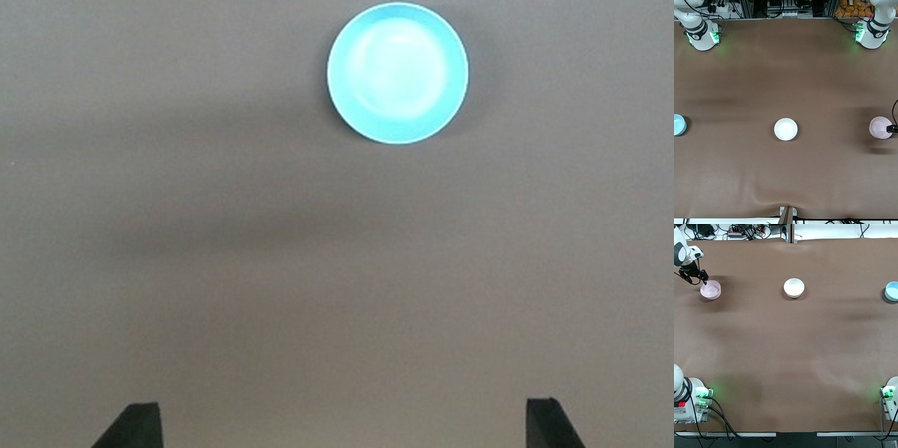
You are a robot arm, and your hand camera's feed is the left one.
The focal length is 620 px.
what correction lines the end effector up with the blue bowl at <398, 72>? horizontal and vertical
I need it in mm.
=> right 26 / up 116
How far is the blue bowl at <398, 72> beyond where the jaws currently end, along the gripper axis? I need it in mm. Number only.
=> 420
